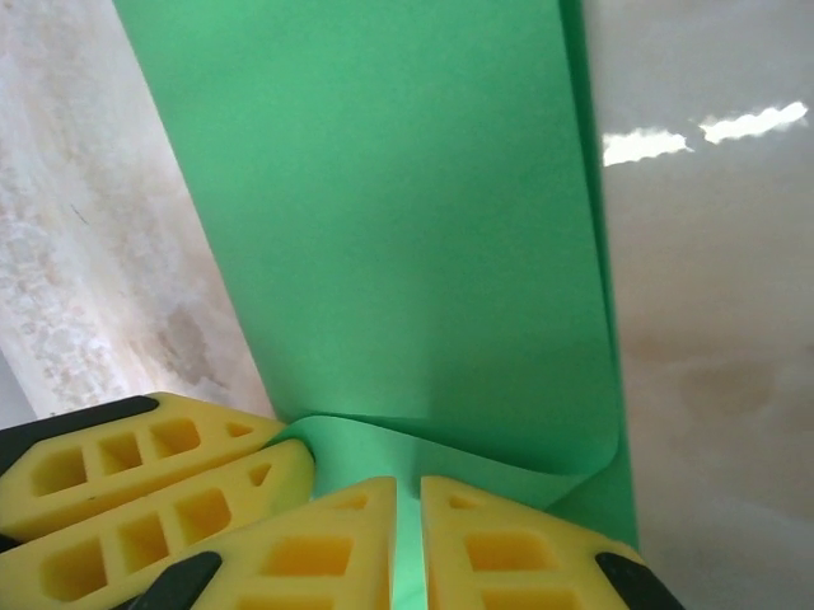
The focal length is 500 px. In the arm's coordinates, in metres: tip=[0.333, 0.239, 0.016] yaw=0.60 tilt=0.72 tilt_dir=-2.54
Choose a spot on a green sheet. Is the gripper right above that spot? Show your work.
Green sheet: pixel (388, 159)
Spot straight below the gripper: (438, 474)
Offset right in the image ≈ -0.010 m
Offset up in the image ≈ 0.060 m
Image right, in the arm's axes = (cos(yaw), sin(yaw)) = (cos(0.60), sin(0.60)) = (0.825, 0.565)
Image up, in the arm's axes = (-sin(yaw), cos(yaw)) = (-0.565, 0.825)
Move = offset right × image right + offset up × image up = -0.010 × (0.825, 0.565) + 0.060 × (-0.565, 0.825) = (-0.042, 0.044) m
Target = tip + move = (0.333, 0.239) + (-0.042, 0.044) = (0.291, 0.283) m
Distance to move = √((-0.042)² + 0.044²) = 0.061 m
Lined up (within 0.02 m)? 0.061 ≥ 0.02, so no
